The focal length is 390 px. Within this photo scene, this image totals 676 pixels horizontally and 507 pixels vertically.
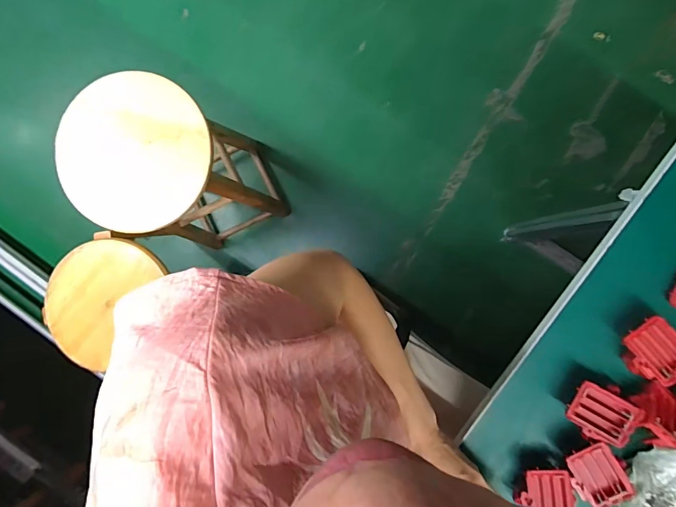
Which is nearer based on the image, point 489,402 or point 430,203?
point 489,402

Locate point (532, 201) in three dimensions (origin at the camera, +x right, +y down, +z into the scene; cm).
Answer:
(57.3, -15.1, 113.2)

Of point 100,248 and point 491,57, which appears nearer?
point 100,248

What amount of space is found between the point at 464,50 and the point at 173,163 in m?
0.932

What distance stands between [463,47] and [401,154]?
381 mm

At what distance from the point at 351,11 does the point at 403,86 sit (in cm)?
28.3

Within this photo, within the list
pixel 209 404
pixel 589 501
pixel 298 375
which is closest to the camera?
pixel 209 404

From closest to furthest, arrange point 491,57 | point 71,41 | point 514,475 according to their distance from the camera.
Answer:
point 514,475 → point 491,57 → point 71,41

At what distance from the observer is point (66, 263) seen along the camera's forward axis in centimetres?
85.3

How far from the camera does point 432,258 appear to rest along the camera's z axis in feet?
3.903

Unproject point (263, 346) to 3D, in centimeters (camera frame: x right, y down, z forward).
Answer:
(-3.8, 4.8, 20.2)

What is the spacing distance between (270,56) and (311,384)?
1.278 m

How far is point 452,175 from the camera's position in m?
1.153

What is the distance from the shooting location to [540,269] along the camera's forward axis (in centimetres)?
104.8

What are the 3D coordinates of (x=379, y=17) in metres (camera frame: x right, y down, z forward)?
(0.127, -0.719, 1.194)

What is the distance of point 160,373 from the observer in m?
0.184

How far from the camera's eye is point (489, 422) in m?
0.469

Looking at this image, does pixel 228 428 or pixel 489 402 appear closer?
pixel 228 428

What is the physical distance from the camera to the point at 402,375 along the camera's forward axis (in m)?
0.453

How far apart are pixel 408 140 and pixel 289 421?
1.059m

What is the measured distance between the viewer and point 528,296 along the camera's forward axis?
1.050 m

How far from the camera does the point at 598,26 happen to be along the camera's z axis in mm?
1119

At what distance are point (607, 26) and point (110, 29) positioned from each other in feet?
4.929
